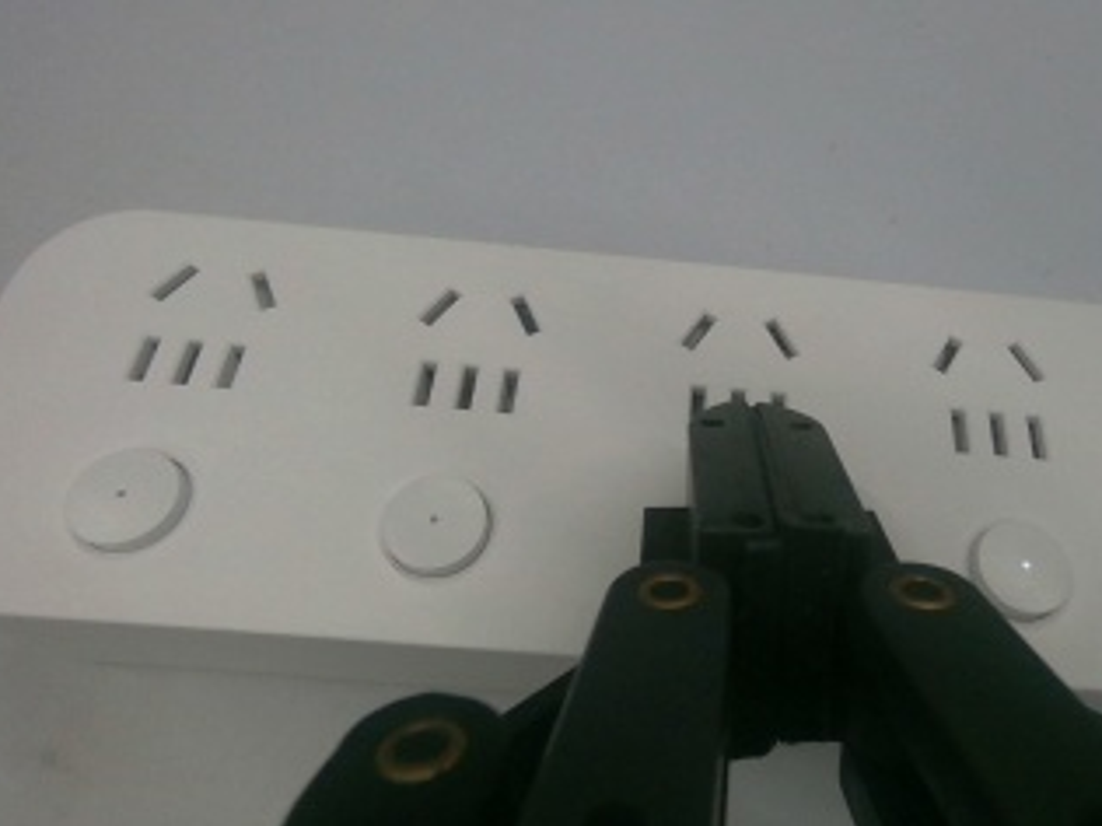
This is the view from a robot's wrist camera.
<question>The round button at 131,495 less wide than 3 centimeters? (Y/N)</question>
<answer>Y.</answer>
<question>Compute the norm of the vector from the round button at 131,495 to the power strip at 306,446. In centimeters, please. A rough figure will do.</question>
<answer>About 2 centimeters.</answer>
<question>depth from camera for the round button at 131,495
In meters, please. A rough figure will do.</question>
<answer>About 0.10 meters.</answer>
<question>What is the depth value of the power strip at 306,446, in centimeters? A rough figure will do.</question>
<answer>About 11 centimeters.</answer>
